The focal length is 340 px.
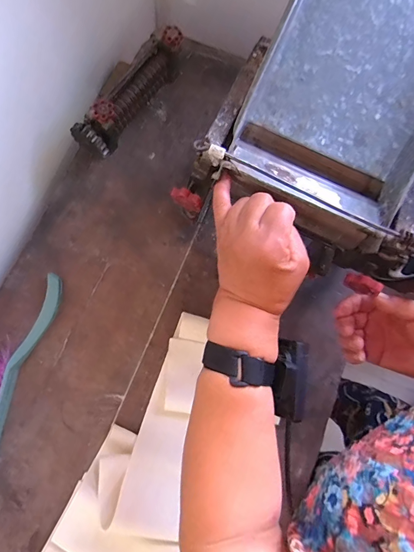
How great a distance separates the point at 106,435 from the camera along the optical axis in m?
0.503

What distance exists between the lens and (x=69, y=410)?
1.643 feet

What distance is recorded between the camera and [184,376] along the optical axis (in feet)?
1.702

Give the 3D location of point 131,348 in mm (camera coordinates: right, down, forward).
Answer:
(-119, 109, 529)

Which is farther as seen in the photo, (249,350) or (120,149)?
(120,149)

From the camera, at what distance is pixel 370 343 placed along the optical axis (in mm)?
431

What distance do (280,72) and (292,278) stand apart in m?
0.230

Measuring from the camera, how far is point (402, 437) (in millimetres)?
291

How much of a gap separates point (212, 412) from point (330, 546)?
108mm

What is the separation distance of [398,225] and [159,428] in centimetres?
38.7

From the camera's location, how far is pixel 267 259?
27.7cm

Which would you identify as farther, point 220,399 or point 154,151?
point 154,151

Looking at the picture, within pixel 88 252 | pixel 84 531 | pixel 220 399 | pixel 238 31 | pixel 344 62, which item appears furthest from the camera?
pixel 238 31

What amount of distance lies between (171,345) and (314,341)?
8.96 inches

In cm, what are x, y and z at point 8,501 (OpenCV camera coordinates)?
(-27.8, 31.2, 47.9)

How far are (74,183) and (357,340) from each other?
0.484 meters

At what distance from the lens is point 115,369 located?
0.521 m

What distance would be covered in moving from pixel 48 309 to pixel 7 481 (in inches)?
9.58

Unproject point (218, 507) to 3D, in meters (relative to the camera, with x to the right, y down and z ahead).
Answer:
(0.006, 0.167, 0.268)

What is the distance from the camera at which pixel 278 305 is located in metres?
0.307

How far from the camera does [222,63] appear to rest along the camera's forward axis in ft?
2.075

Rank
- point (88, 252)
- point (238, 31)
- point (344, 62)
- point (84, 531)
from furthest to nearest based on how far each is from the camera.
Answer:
point (238, 31) > point (88, 252) > point (84, 531) > point (344, 62)

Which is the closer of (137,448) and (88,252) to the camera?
(137,448)
